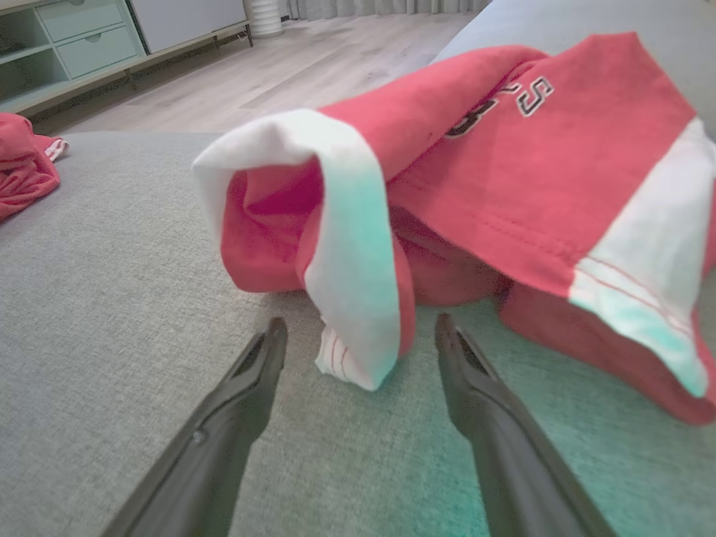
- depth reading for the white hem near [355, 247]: 3.6 inches.
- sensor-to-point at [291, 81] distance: 75.8 inches.
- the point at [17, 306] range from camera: 7.1 inches.
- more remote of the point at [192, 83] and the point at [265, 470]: The point at [192, 83].
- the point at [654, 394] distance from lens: 4.3 inches.
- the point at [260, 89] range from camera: 73.9 inches.
